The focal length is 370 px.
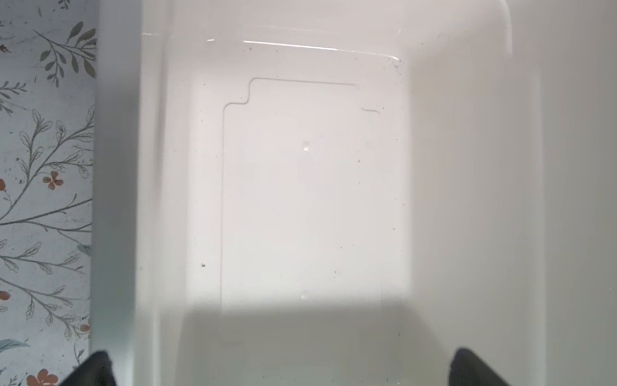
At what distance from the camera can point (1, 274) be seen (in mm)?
246

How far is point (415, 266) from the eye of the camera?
0.342 meters

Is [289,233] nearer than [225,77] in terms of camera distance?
No

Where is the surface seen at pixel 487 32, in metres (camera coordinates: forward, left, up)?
(0.251, -0.119, 0.102)

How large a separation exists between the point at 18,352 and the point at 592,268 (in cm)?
35.6

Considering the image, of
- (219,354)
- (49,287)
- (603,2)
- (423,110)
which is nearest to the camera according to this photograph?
(603,2)

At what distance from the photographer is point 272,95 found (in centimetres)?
29.7

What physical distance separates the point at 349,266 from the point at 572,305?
0.500 feet

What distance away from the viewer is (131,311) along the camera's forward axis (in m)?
0.115

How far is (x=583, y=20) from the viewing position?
196 millimetres

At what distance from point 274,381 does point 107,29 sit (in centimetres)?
27.8

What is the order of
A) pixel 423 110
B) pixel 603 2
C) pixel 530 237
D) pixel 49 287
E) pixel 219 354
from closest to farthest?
pixel 603 2 → pixel 530 237 → pixel 49 287 → pixel 219 354 → pixel 423 110

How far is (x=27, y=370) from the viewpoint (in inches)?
10.03

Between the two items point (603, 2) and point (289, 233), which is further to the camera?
point (289, 233)

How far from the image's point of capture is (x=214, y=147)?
0.936ft

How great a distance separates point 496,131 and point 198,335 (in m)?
0.254

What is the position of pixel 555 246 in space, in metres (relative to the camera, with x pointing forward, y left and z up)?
(0.221, -0.136, -0.027)

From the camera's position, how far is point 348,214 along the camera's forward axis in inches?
12.66

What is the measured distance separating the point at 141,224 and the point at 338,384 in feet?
0.858

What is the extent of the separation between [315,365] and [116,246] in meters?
0.245

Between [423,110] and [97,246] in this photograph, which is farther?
[423,110]

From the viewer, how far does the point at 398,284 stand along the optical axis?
33.8 centimetres

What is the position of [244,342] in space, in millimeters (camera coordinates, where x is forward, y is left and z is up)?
(300, 52, -110)
